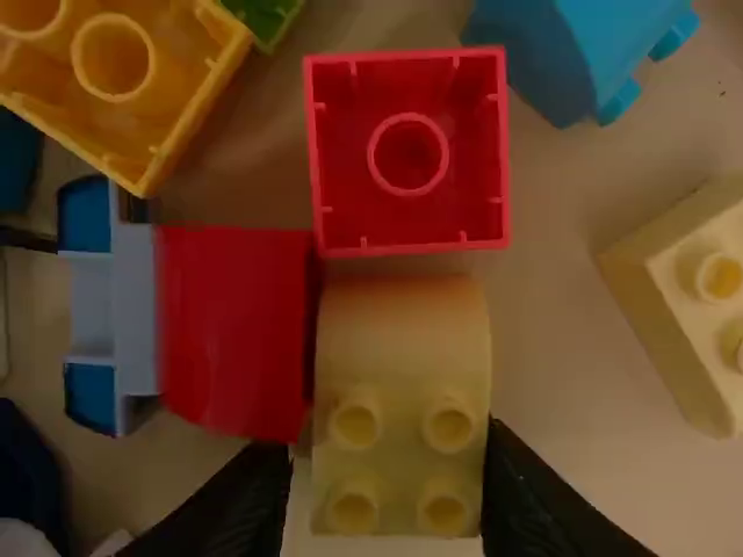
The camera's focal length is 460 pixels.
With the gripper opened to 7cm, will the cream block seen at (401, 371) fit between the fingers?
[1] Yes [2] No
1
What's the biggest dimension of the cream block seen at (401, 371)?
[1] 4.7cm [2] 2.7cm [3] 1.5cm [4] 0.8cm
1
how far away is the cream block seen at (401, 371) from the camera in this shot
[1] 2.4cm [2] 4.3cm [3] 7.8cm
3
